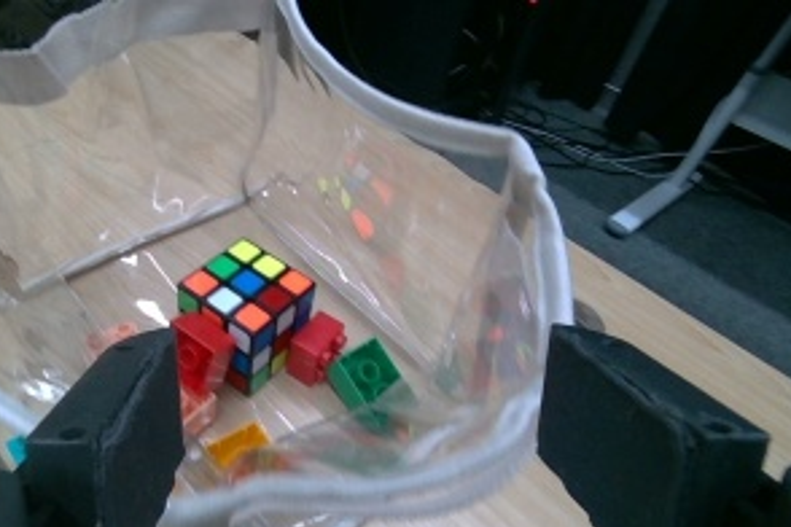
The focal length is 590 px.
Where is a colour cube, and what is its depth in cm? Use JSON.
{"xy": [246, 313], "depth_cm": 31.0}
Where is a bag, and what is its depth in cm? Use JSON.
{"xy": [186, 506], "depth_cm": 11.1}
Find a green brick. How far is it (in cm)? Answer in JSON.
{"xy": [367, 375], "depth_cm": 33.9}
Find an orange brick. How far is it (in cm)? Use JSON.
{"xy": [238, 444], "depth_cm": 30.0}
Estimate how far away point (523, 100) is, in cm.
205.3
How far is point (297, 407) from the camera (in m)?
0.344
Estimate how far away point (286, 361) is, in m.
0.352
